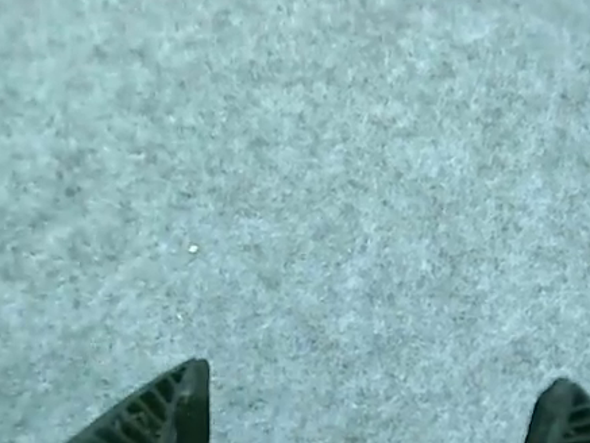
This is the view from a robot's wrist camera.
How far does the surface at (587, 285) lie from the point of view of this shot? Maybe 7.4 in.
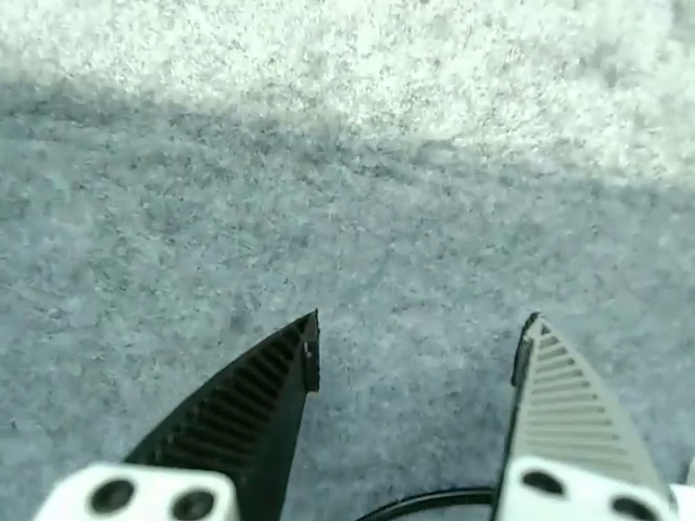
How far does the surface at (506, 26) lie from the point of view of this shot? Maybe 4.9 in.
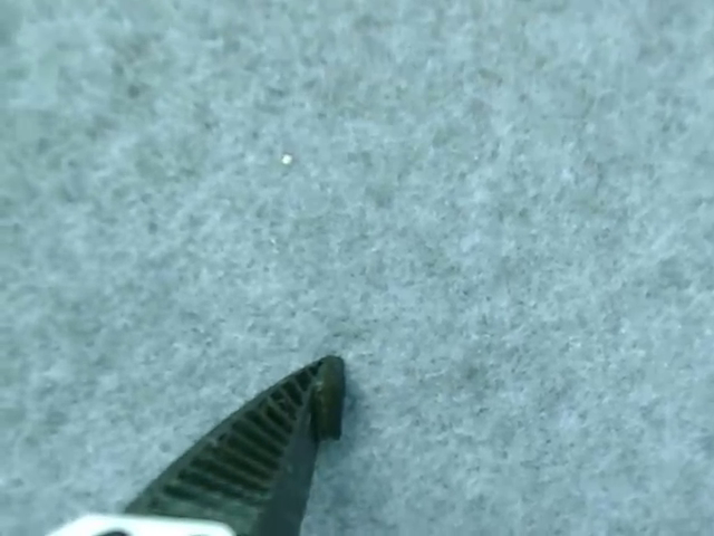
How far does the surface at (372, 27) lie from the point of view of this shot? Maybe 4.2 in.
